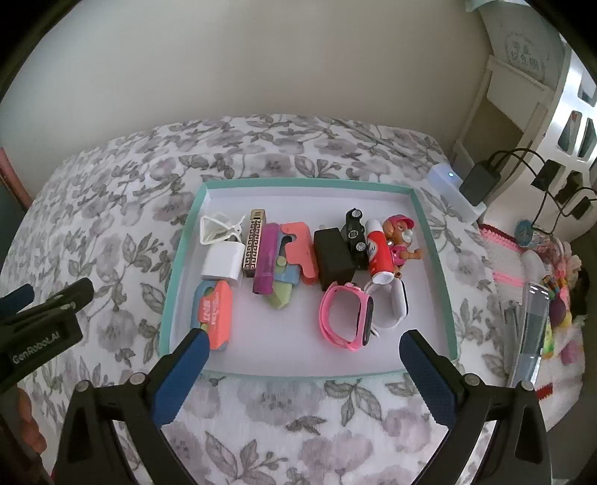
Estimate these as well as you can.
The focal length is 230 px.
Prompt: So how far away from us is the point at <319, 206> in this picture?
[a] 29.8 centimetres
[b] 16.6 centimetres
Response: [a]

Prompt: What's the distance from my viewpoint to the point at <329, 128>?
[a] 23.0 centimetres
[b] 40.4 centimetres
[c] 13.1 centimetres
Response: [b]

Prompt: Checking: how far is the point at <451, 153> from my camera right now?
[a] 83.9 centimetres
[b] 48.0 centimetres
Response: [b]

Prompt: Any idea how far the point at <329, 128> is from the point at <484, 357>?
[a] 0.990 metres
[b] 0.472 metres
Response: [b]

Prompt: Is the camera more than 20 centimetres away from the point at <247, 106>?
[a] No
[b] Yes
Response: [b]

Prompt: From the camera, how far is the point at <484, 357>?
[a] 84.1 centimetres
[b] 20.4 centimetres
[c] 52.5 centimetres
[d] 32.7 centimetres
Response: [b]

